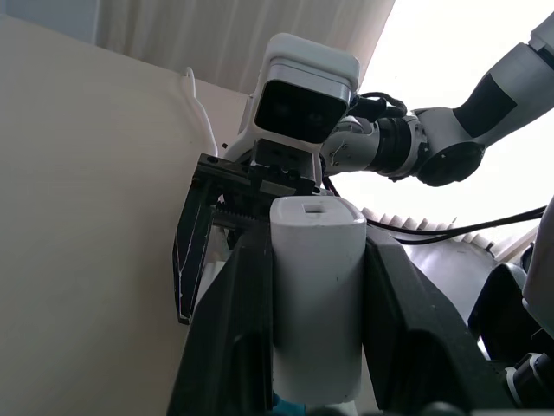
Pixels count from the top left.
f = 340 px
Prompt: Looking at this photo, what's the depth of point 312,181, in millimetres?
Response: Estimated at 187 mm.

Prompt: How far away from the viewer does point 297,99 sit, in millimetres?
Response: The camera is 157 mm from point 297,99.

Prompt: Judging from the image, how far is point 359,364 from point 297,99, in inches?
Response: Approximately 4.6 in.

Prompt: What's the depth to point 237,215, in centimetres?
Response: Roughly 18.9 cm.

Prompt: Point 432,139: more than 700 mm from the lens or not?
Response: No

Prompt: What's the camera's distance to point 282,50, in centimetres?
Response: Around 15.0 cm.

